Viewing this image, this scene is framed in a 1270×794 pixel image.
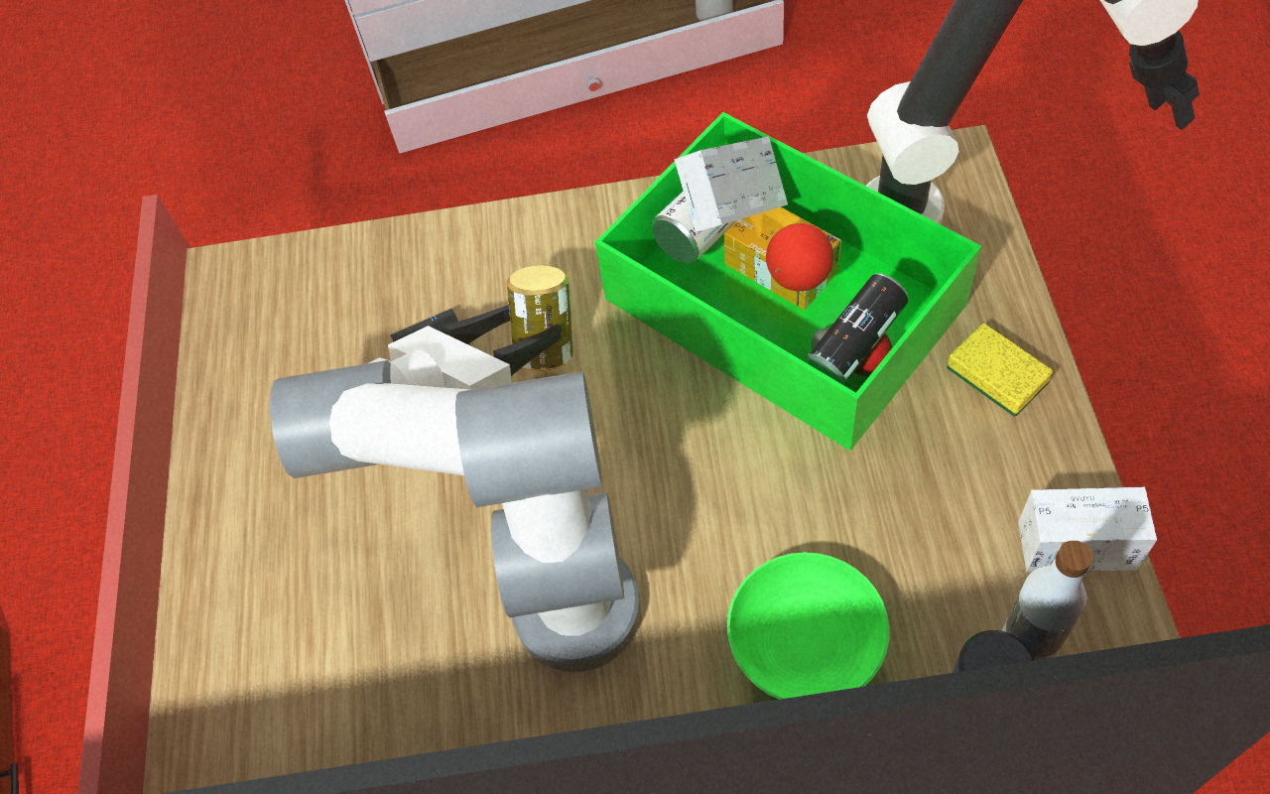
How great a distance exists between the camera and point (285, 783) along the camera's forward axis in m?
0.953

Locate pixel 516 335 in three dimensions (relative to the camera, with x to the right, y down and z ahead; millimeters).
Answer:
(-143, -74, 1487)

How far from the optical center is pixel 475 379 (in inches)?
53.36

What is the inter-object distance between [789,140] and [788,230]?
1.169 m

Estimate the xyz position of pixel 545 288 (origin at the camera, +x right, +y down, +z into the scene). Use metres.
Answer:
(-0.105, -0.127, 1.448)

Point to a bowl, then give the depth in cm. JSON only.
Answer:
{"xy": [808, 626], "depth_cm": 135.2}

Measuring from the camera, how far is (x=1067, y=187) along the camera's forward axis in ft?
8.023

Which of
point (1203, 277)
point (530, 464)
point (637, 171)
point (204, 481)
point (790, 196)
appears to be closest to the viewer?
point (530, 464)

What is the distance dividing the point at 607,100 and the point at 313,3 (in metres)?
0.798

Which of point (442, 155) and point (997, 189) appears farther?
point (442, 155)

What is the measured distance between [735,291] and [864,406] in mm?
273

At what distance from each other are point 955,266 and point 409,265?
0.715 m

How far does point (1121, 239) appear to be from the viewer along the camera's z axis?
236.9 cm

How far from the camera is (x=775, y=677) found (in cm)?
131.9

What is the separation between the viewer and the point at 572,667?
1334 millimetres

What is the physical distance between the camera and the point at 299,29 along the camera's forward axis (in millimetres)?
2876

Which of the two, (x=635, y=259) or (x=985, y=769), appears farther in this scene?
(x=635, y=259)

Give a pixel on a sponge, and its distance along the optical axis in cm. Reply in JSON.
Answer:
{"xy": [999, 369], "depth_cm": 147.1}

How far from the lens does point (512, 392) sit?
1.120 m
